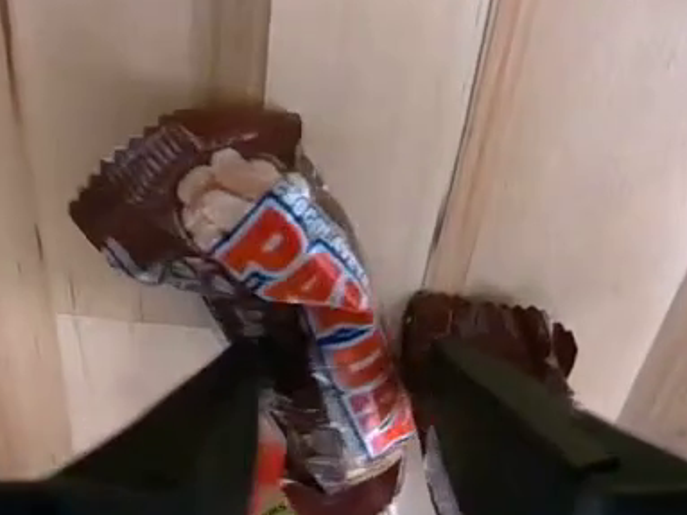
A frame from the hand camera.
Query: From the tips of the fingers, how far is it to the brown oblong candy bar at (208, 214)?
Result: It's 4.1 cm.
